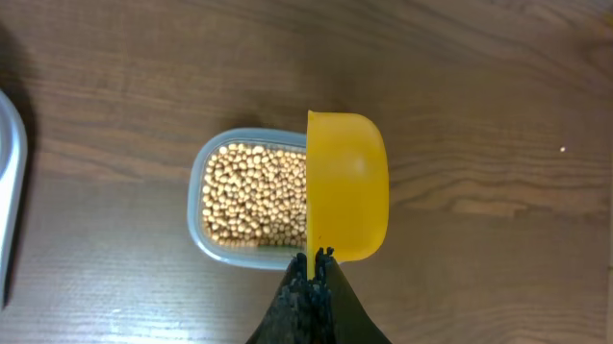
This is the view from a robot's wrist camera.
Is it the spot at 480,175 or the spot at 295,251 that's farther from the camera?
Answer:
spot at 480,175
Measure how far the spot at 409,249 and the spot at 480,175 are from each other. I need it in millimeters. Leave out the unit.
Answer:
142
The spot at 410,244 — depth, in millimeters? Leave out the unit.
Answer:
388
Has the spot at 514,230 got more than 300 mm of space between it and the camera?
Answer:
yes
Is the spot at 534,135 farther from the camera than the spot at 396,310, or is it the other way around?
Answer:
spot at 534,135
What's the camera depth reading for the spot at 409,249, in millimeters? Leave out the unit.
Answer:
387
